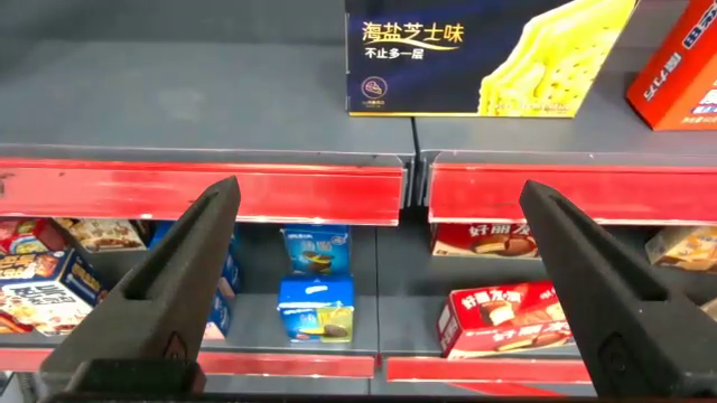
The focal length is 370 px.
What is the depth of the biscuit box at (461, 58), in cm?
21.6
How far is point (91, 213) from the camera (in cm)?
24.7
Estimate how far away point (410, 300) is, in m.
0.581
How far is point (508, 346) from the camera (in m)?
0.508
